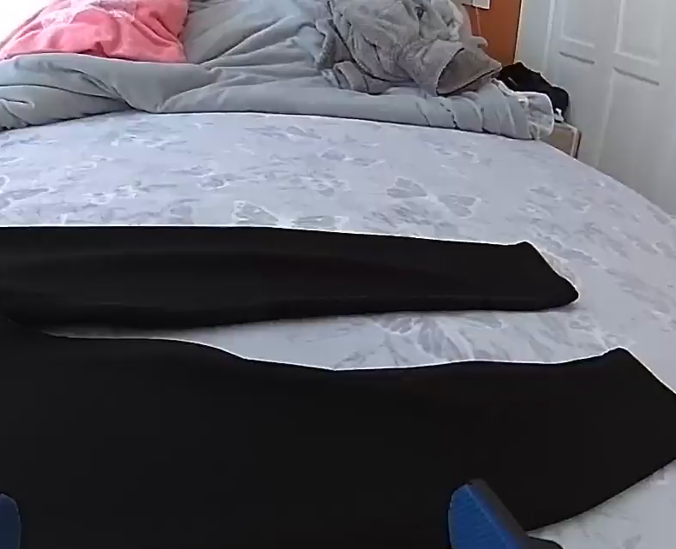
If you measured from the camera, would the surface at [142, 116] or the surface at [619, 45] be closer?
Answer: surface at [142, 116]
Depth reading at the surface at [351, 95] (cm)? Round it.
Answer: 127
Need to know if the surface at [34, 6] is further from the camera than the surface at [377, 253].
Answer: yes
